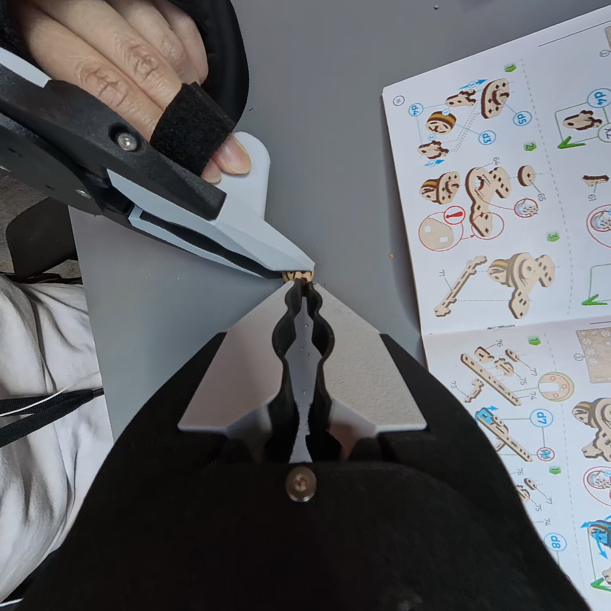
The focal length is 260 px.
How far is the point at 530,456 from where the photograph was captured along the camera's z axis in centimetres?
13.9

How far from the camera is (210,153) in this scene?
109mm

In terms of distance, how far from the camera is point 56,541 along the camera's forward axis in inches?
10.50

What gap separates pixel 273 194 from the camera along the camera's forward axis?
18.1 centimetres

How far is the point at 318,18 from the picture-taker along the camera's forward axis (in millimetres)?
169

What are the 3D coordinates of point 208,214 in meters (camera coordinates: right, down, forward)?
(-0.041, -0.038, 0.108)

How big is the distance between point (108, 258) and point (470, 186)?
0.908ft

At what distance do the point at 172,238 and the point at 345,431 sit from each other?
0.458ft

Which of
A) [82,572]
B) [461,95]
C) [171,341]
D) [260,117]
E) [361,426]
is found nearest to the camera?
[82,572]

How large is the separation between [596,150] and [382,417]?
0.559 feet

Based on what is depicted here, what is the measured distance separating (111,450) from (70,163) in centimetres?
10.5

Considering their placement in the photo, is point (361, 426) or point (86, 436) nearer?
point (361, 426)

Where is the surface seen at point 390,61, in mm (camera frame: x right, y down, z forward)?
(53, -150, 158)

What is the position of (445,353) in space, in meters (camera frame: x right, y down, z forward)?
(0.081, 0.028, 0.149)

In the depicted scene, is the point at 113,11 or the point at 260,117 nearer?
the point at 113,11

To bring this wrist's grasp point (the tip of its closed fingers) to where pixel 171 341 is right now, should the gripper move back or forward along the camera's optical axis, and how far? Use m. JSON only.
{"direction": "forward", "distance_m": 0.055}

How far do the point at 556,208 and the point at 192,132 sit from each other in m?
0.174

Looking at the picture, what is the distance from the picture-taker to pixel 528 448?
0.139 metres

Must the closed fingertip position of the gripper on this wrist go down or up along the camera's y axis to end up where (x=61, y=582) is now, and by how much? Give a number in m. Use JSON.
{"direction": "down", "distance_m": 0.058}

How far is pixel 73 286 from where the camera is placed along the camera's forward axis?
1.221 feet

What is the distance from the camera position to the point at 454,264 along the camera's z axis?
0.462ft

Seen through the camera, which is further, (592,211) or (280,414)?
(592,211)

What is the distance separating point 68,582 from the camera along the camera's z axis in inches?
1.62

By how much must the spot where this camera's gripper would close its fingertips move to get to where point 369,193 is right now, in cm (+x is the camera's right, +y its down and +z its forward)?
(4.2, -5.9, 1.0)

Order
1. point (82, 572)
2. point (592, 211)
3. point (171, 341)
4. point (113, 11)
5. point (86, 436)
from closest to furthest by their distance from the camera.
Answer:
point (82, 572), point (113, 11), point (592, 211), point (171, 341), point (86, 436)

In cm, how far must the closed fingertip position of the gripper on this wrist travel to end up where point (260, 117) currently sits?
12.8

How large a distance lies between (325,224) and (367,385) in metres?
0.124
